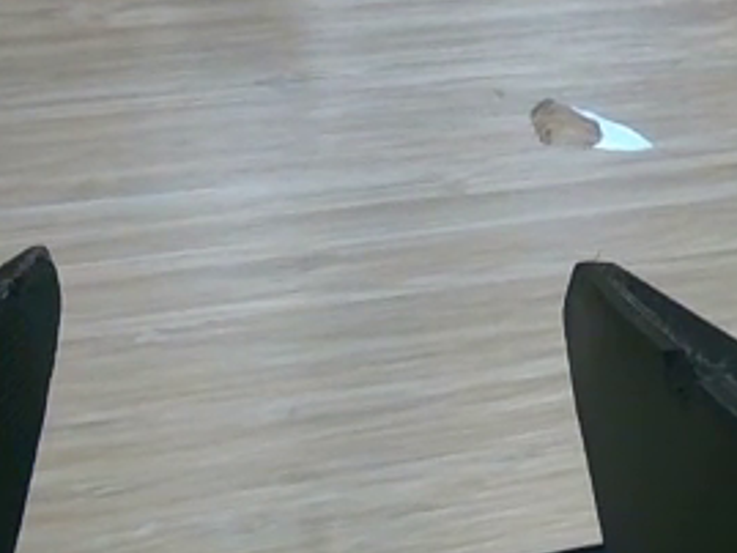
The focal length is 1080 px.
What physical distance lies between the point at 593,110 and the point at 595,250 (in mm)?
43

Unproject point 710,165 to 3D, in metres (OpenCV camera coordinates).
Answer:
(0.102, -0.033, 0.320)

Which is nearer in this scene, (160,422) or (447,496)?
(160,422)

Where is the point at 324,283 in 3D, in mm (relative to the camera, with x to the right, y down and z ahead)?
(-12, 1, 306)

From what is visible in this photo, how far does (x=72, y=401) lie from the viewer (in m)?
0.30

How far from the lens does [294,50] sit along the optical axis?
0.28 metres

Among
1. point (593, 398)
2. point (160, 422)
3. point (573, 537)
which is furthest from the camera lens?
point (573, 537)

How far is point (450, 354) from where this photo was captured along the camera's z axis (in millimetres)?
325

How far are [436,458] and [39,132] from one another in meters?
0.15

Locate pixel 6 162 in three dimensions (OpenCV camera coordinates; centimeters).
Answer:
(-9.2, -2.9, 27.1)

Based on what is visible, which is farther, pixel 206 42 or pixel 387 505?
pixel 387 505

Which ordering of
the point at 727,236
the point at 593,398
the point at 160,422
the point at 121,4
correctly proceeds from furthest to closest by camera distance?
1. the point at 727,236
2. the point at 160,422
3. the point at 121,4
4. the point at 593,398

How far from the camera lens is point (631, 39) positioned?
29.8 centimetres

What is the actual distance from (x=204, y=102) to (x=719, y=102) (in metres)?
0.15

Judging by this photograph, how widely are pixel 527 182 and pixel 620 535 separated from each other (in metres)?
0.19

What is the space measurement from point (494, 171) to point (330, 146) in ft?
0.16

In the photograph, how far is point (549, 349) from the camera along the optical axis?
0.33 m

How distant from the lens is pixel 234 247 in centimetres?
29.5

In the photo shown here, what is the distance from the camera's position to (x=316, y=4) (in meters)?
0.27

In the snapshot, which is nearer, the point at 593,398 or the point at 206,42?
the point at 593,398

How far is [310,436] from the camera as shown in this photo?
32.5 centimetres

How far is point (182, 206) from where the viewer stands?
0.29 meters

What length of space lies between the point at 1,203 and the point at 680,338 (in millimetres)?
207
